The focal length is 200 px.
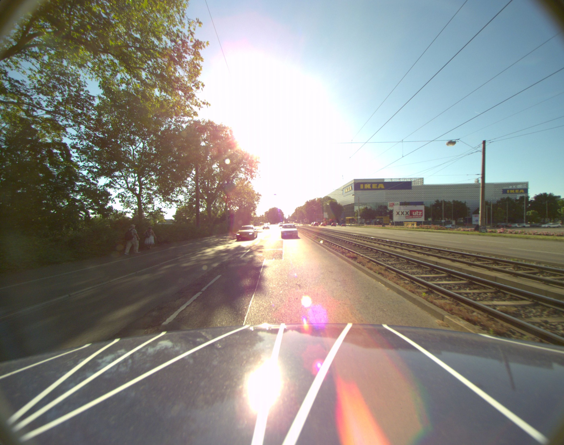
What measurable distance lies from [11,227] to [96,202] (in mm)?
7354

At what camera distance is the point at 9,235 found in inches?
303

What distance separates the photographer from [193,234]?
69.1 ft

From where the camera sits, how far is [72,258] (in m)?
8.78

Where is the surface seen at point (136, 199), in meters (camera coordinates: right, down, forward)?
(-11.79, -2.02, 15.90)

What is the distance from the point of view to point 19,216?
7.91 metres

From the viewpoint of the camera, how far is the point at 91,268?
799 cm

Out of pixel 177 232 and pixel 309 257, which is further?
pixel 177 232

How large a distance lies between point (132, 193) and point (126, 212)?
7.55 ft

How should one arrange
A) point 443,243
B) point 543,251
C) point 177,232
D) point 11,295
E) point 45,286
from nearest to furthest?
1. point 11,295
2. point 45,286
3. point 543,251
4. point 443,243
5. point 177,232

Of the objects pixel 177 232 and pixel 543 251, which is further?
pixel 177 232

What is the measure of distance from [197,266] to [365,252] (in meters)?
8.89

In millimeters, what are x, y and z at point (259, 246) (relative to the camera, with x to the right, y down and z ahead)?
(-1720, 1573, 14109)

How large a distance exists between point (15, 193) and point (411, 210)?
63641 mm

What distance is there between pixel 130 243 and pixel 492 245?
22419 millimetres

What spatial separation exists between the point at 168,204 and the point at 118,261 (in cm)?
968

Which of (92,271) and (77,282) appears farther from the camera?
(92,271)

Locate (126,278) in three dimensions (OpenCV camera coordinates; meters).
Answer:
(-5.27, 1.80, 6.66)

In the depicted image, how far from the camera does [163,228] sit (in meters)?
16.5

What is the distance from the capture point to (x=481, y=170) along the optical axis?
24.9 m

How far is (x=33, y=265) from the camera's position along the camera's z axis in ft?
24.0

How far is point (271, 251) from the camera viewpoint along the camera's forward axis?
11308 millimetres

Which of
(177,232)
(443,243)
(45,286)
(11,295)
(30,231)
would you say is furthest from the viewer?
(177,232)
